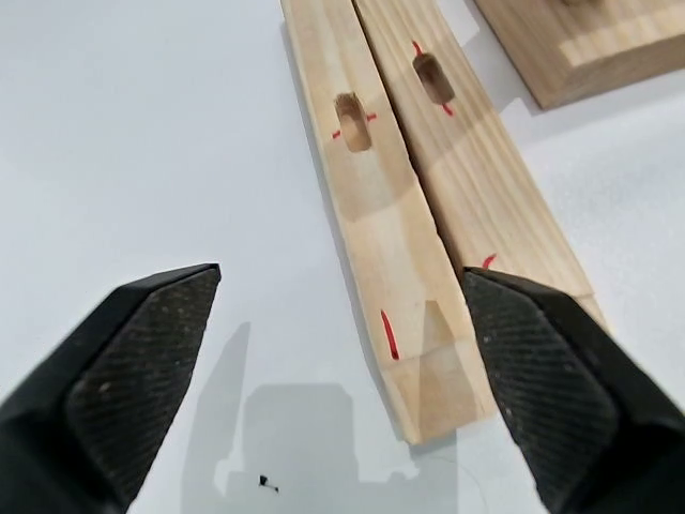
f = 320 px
In camera coordinates, point 392,199 has a depth of 5.4 in.
Checking point 335,278 against point 559,296, the one with less depth is point 559,296.
In this photo, of point 225,477 and point 515,432, the one closer to the camera is point 515,432.
The photo places point 510,141 at a depth of 5.5 in.
Relative to the camera, point 666,69 sits at a depth of 5.9 in.
The distance separating point 515,432 and point 666,69 is roughly 7.5 in.
The 3D distance between point 559,296 and point 335,278 comes to 3.6 in.
